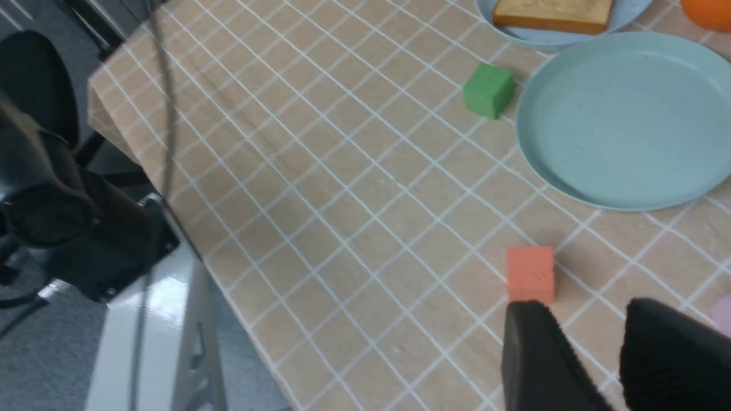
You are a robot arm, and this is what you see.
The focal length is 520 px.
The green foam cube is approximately 4.7 centimeters in width.
